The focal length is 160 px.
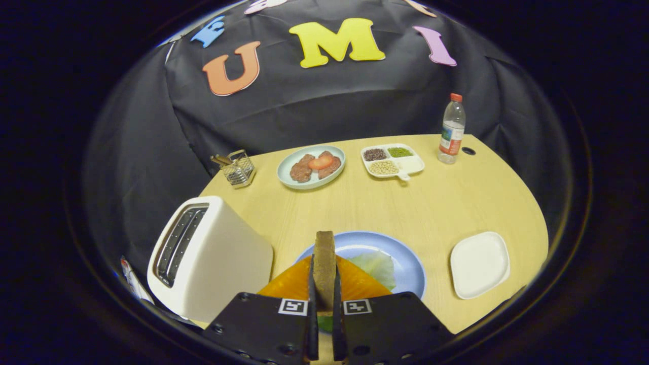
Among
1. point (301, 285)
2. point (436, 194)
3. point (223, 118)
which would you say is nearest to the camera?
point (301, 285)

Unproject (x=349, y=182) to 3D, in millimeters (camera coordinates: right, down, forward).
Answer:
(50, -12, 416)

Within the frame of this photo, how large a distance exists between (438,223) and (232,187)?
22.80 inches

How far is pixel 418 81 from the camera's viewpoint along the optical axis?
1.627 ft

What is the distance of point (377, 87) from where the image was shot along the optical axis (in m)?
0.550

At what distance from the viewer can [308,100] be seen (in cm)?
60.2

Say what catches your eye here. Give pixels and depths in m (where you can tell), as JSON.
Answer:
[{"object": "tomato slice", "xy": [325, 161], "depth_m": 0.462}, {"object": "wooden table", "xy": [441, 203], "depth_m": 0.299}, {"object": "blue plate", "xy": [400, 256], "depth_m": 0.211}, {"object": "small wire basket", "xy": [238, 169]}, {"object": "empty white square tray", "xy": [479, 264]}, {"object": "white toaster", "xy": [213, 258], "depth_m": 0.127}]

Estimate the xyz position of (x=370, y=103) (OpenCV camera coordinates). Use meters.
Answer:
(0.179, -0.409, 0.603)

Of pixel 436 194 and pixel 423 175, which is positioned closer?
pixel 436 194

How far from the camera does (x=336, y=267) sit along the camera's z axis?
0.374 ft

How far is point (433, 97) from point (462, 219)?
0.667 meters

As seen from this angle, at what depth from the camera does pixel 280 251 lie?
0.906 feet

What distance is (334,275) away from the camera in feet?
0.334

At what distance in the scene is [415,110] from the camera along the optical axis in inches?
23.59

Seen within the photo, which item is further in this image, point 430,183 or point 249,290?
point 430,183

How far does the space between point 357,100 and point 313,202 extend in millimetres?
534

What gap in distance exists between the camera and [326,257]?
0.401ft

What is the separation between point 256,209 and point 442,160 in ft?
1.799
